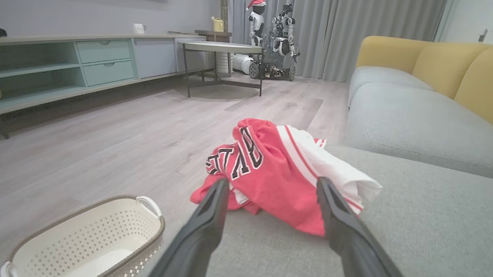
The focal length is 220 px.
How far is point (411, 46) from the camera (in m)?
2.372
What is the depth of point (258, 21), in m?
3.304
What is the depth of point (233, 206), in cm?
30.4
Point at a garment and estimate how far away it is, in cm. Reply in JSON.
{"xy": [275, 173], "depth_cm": 26.5}
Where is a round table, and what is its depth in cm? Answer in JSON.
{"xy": [221, 50], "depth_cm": 187.1}
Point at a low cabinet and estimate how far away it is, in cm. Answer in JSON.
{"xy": [72, 70], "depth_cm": 147.0}
